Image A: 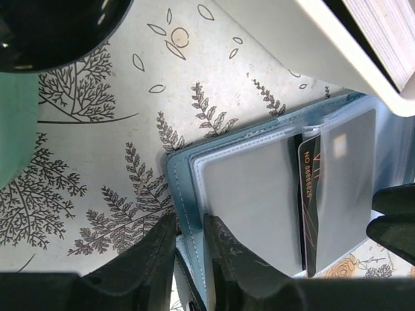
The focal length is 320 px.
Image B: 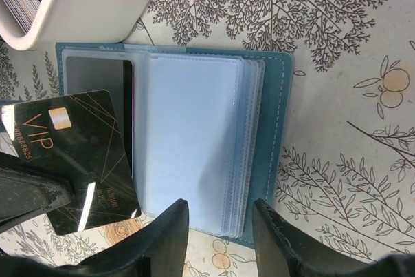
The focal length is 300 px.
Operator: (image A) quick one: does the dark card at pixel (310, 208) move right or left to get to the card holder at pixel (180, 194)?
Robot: Left
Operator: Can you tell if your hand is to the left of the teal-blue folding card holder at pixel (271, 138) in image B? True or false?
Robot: True
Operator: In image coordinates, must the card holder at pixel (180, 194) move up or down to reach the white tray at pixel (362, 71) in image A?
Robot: Up
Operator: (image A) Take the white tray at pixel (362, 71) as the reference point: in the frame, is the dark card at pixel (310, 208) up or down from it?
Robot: Down
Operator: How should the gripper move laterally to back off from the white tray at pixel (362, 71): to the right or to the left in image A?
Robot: Left
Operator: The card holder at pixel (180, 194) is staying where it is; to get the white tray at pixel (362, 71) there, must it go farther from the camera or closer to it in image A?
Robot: Farther
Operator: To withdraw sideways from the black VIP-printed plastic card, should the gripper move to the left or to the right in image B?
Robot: Right
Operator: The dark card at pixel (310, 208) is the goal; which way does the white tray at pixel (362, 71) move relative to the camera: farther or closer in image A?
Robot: Farther
